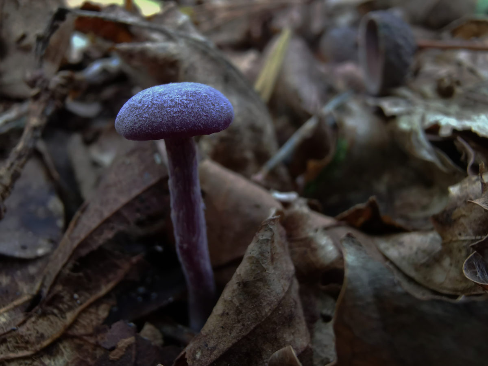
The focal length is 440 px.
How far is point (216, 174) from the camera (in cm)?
11.0
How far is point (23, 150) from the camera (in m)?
0.102
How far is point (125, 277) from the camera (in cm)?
9.9
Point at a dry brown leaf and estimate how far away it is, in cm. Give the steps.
Pixel: (115, 205)
Edges: (42, 288), (159, 158)
Apparent size = √((159 - 42)² + (288 - 158)²) = 175 px
Physical size ≈ 4.0 cm
Distance = focal length · physical size / apparent size = 440 · 4.0 / 175 = 10.1 cm
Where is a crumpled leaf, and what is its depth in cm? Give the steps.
Pixel: (217, 75)
Edges: (124, 15), (288, 179)
Apparent size = √((288 - 124)² + (179 - 15)²) = 232 px
Physical size ≈ 7.2 cm
Distance = focal length · physical size / apparent size = 440 · 7.2 / 232 = 13.7 cm
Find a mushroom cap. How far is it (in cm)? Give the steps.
Pixel: (173, 112)
Edges: (115, 119), (231, 105)
Apparent size = √((231 - 115)² + (119 - 105)²) = 117 px
Physical size ≈ 2.1 cm
Distance = focal length · physical size / apparent size = 440 · 2.1 / 117 = 7.9 cm
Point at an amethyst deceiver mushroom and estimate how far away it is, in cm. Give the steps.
Pixel: (183, 182)
Edges: (170, 84), (201, 326)
Apparent size = √((201 - 170)² + (326 - 84)²) = 244 px
Physical size ≈ 4.7 cm
Distance = focal length · physical size / apparent size = 440 · 4.7 / 244 = 8.5 cm
